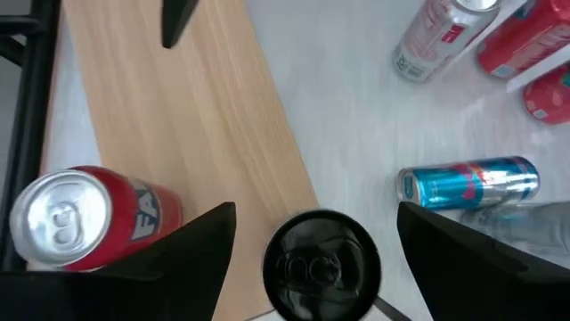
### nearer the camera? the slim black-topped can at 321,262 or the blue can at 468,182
The slim black-topped can.

